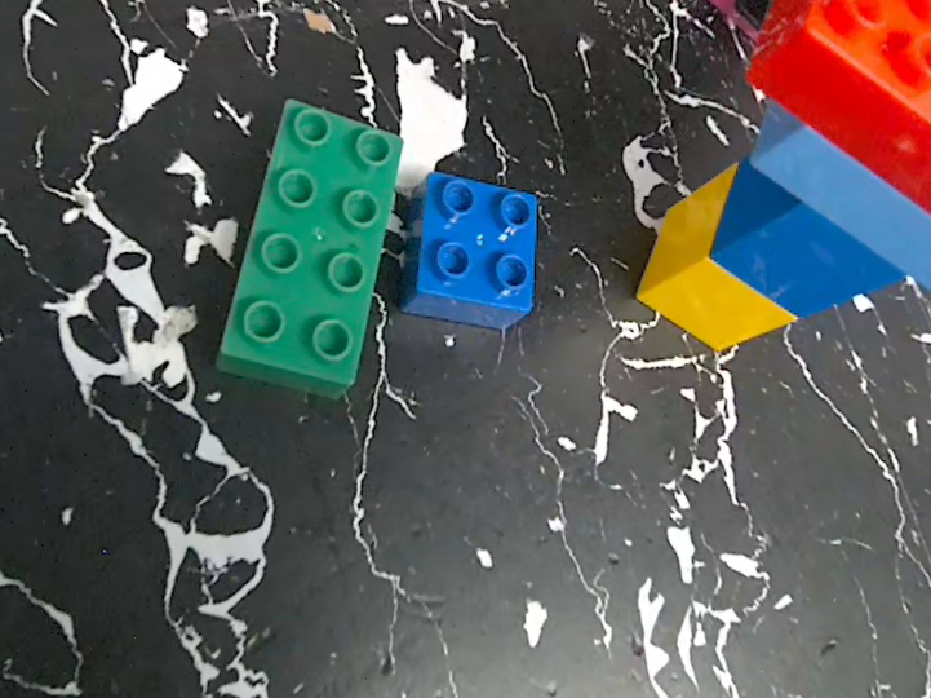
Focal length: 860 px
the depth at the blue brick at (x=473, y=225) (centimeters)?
Its depth is about 22.7 centimeters.
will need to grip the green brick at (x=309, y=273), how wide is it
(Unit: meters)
Just about 0.031 meters.
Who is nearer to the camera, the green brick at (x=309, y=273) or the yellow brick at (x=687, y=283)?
That would be the green brick.
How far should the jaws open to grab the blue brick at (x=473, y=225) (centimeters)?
3.3 centimeters, roughly.
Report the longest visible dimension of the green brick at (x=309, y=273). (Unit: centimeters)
Around 6.4 centimeters, longest side.
